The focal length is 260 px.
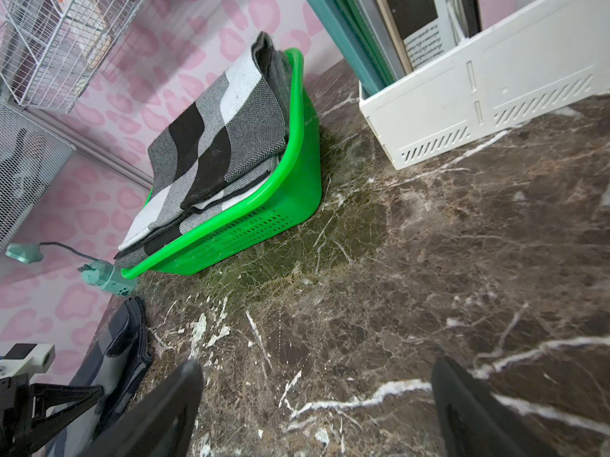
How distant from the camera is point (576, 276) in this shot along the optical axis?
15.5 cm

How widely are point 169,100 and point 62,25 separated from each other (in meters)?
0.28

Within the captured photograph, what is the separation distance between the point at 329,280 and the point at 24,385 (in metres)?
0.40

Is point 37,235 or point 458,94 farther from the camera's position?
point 37,235

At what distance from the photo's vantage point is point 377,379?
0.668 ft

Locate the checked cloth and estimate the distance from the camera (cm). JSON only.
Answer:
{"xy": [220, 130], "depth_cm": 33.7}

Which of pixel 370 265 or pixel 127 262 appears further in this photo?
pixel 127 262

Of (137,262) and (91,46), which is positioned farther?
(91,46)

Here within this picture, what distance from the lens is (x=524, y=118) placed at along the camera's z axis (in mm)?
212

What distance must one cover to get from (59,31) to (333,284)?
19.08 inches

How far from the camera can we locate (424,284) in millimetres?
212

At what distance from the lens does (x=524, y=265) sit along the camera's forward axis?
17.4 centimetres

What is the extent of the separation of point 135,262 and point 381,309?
1.147 ft

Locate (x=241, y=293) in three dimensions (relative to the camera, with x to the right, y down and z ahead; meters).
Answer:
(-0.087, 0.084, 0.360)

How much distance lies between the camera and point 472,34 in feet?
0.61

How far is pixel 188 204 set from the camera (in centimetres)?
31.9

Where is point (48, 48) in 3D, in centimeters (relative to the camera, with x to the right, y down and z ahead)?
(-36.7, -24.2, 38.2)

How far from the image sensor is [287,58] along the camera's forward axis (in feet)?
1.19
